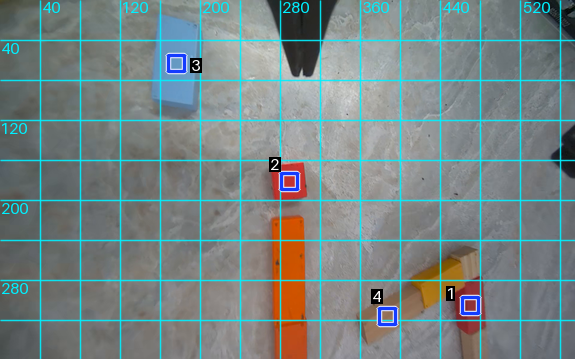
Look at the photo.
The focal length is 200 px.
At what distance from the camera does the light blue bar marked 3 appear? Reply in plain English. The distance from the camera to the light blue bar marked 3 comes out to 16cm.
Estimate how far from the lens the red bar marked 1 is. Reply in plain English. The red bar marked 1 sits 24cm from the camera.
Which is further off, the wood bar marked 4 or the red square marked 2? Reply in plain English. When the wood bar marked 4 and the red square marked 2 are compared by camera distance, the farther is the wood bar.
